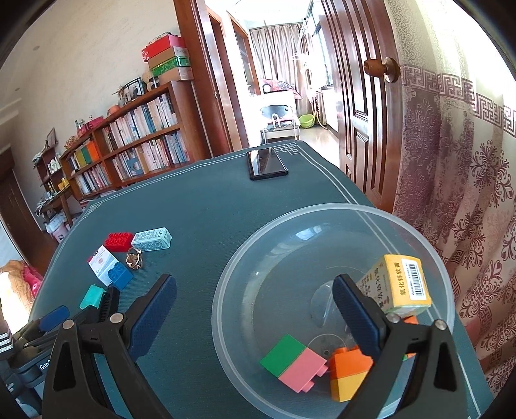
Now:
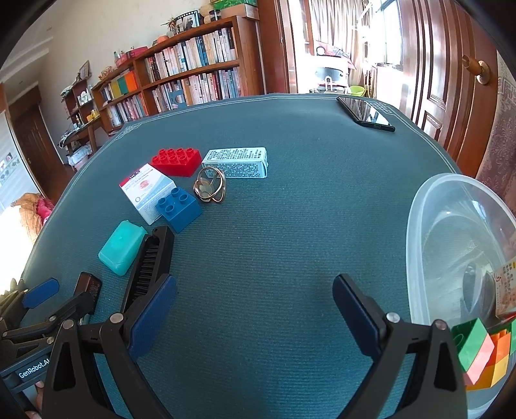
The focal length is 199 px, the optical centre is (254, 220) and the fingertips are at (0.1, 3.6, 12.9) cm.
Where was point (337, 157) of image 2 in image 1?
[216, 221]
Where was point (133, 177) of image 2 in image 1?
[95, 256]
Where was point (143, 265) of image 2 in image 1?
[102, 311]
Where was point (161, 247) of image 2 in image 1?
[110, 299]
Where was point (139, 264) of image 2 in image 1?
[101, 310]
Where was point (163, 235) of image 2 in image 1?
[111, 292]
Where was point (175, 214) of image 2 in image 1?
[116, 279]
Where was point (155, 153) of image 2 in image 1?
[107, 236]
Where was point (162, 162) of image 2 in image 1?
[111, 244]
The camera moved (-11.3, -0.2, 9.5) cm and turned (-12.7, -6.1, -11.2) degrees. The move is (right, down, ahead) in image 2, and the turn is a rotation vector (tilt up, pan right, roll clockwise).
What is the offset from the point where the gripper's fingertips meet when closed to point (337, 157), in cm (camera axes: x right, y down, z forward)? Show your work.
Match in image 1: (216, 221)
Lens distortion: too large to triangulate
Depth ≈ 21.0 cm
Right of the camera ≈ 9.8 cm
Down from the camera ≈ -7.4 cm
From the fingertips = (right, down, depth) − fingertips = (9.8, -7.4, 21.0) − (0.1, 3.6, 12.9) = (9.7, -11.0, 8.1) cm
Between the fingers? no
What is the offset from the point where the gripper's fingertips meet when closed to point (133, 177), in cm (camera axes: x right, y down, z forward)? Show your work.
Match in image 1: (95, 256)
Lens distortion: too large to triangulate
Depth ≈ 19.7 cm
Right of the camera ≈ -14.0 cm
Down from the camera ≈ -5.0 cm
From the fingertips = (right, down, depth) − fingertips = (-14.0, -5.0, 19.7) − (0.1, 3.6, 12.9) = (-14.1, -8.6, 6.8) cm
Between the fingers? no
